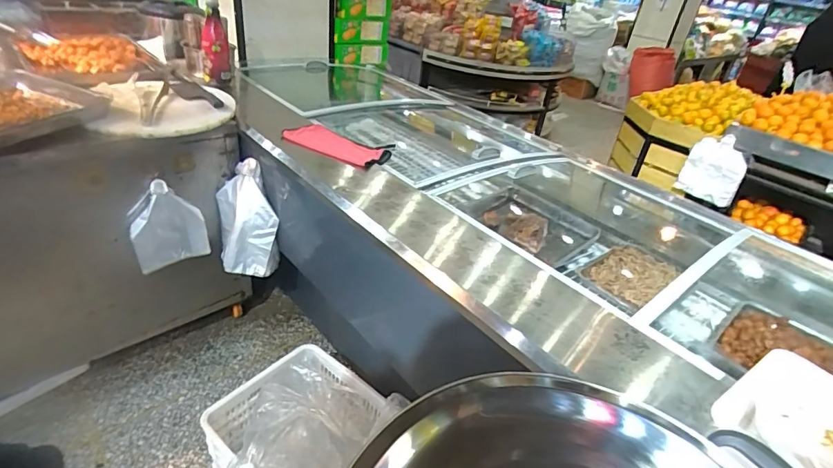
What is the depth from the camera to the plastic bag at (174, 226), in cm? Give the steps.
Edges: (153, 179), (180, 261)
Physical size across the line of sight: about 25.3 cm
Size in the image = sqrt((180 - 153)^2 + (261 - 179)^2) = 86 px
Focal length: about 450 px
Depth = focal length * physical size / size in the image = 450 * 25.3 / 86 = 132.4 cm
